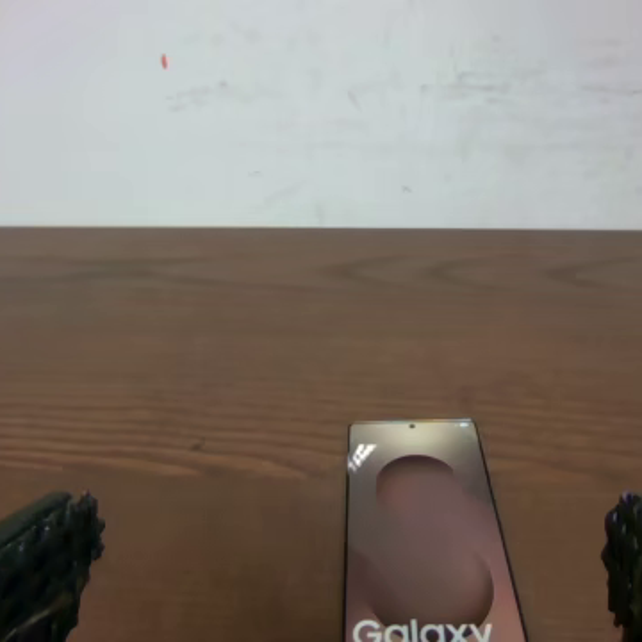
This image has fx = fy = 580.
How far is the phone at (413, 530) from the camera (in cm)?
28.6
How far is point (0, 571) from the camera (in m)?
0.072
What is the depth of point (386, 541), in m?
0.283
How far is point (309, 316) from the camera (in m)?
0.466
